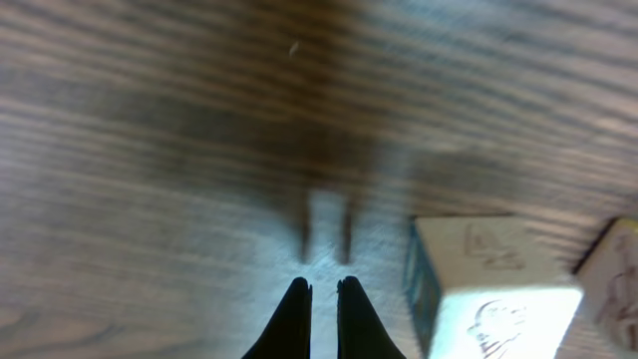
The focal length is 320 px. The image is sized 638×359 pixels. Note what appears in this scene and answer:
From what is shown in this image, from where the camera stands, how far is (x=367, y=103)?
8.2 centimetres

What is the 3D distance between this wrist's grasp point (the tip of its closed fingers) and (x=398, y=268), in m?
0.029

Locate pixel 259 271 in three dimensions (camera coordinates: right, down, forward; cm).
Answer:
(-2.0, 3.0, 10.8)

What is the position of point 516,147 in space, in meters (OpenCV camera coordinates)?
(0.052, -0.009, 0.086)

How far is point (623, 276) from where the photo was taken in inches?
3.50

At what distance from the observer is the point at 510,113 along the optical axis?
0.082m

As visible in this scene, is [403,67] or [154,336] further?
[154,336]

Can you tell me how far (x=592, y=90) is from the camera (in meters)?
0.079

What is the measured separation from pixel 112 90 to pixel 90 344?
0.347 feet

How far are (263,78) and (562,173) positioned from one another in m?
0.085

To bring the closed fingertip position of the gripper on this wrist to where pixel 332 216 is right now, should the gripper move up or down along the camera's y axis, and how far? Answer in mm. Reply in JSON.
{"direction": "up", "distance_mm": 23}

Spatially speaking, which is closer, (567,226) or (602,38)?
(602,38)

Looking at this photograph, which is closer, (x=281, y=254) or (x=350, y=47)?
(x=350, y=47)

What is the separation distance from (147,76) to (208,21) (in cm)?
2.1

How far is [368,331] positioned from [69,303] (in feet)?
0.377

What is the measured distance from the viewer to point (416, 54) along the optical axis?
76 mm

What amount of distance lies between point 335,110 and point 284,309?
0.049 meters

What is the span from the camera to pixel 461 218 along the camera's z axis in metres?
0.095

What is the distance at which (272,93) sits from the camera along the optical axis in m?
0.081

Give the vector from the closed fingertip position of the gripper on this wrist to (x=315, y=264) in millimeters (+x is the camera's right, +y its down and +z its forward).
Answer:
(-1, -6, 11)

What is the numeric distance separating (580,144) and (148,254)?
0.132 metres

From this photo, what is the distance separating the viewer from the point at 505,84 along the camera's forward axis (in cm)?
7.9

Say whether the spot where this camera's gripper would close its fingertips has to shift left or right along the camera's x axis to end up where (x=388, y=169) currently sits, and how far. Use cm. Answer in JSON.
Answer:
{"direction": "right", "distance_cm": 2.0}

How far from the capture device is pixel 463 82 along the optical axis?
0.079 meters

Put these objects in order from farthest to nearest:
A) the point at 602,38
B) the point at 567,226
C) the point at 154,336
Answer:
the point at 154,336, the point at 567,226, the point at 602,38

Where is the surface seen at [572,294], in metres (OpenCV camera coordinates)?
(0.056, 0.026, 0.071)

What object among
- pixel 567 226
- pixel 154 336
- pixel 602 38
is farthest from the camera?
pixel 154 336
